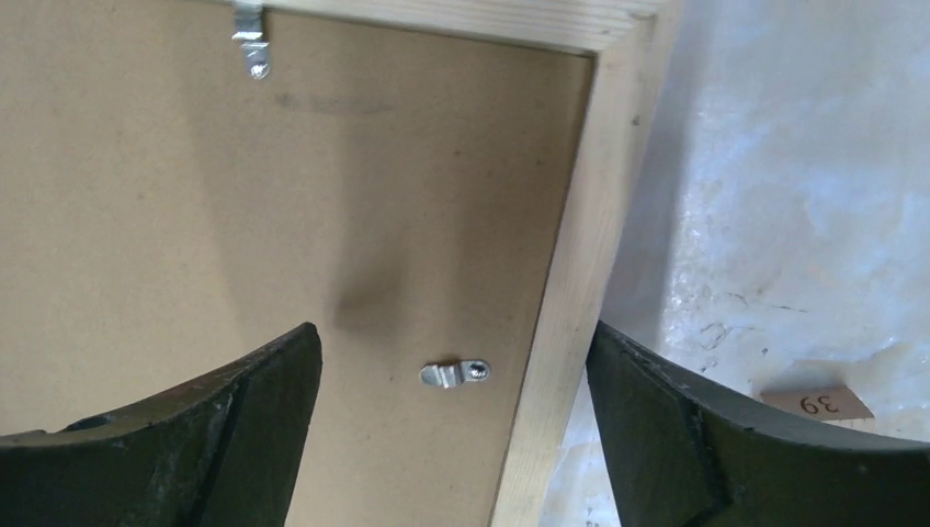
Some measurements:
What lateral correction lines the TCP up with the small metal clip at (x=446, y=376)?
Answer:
Left: 0.2 centimetres
